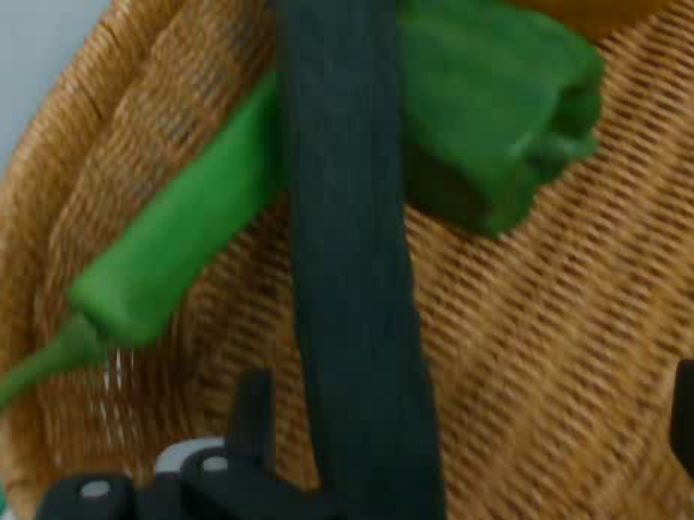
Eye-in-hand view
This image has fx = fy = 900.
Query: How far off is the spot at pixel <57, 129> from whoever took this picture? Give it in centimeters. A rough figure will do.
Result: 28 centimeters
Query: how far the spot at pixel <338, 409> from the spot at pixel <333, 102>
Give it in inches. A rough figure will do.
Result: 3 inches
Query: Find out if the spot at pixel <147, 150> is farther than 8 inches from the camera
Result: Yes
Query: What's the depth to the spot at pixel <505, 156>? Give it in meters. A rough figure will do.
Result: 0.28 meters
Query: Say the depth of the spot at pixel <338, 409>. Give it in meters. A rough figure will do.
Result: 0.23 meters
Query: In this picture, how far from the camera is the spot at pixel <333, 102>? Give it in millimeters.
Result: 253 millimeters
